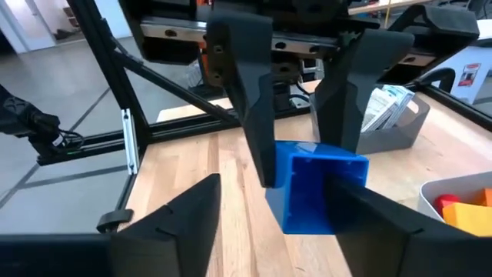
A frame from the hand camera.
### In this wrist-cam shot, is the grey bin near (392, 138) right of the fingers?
yes

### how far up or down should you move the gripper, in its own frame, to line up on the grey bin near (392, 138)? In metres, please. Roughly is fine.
0.11 down

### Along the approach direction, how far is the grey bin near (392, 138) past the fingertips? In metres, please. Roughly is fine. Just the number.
0.34

